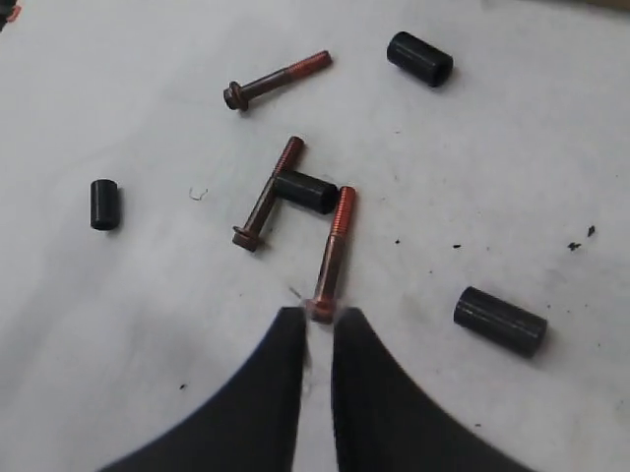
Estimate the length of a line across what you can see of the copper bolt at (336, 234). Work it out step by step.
Real size ≈ 7.4 cm
Opposite edges: (317, 321), (348, 187)
Apparent size = √((348 − 317)² + (321 − 187)²) = 138 px
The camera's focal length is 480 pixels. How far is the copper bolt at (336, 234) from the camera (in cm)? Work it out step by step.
Distance from the camera = focal length × real size / apparent size = 480 × 7.4 / 138 = 25.7 cm
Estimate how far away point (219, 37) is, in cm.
36.6
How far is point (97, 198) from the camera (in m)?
0.350
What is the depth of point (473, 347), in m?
0.216
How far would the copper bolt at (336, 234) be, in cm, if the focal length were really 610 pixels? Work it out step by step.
Distance from the camera = focal length × real size / apparent size = 610 × 7.4 / 138 = 32.7 cm
